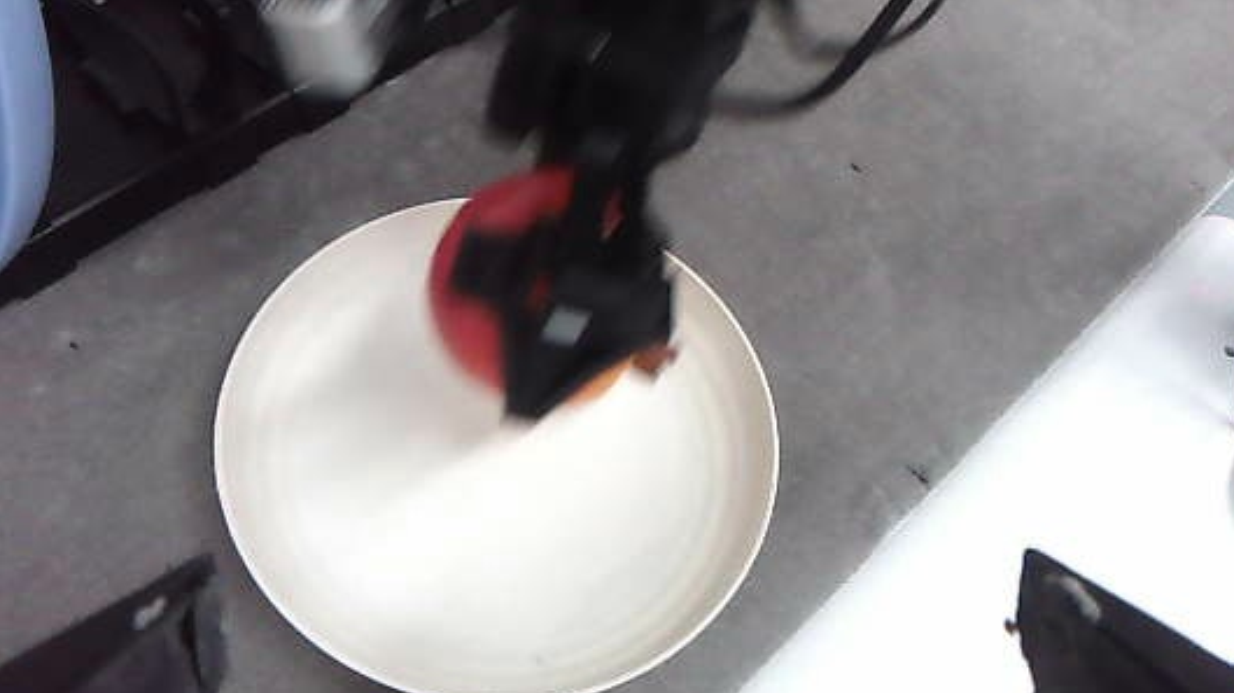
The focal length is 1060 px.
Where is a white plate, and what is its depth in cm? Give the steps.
Position in the image: (481, 558)
Opposite edges: (223, 394), (763, 534)
Size in pixels = sqrt((763 - 223)**2 + (534 - 394)**2) = 558 px
Real size ~ 19.8 cm
Depth = focal length * real size / size in pixels = 1060 * 19.8 / 558 = 37.6 cm
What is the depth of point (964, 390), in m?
0.454
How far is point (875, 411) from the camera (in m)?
0.442
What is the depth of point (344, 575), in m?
0.365
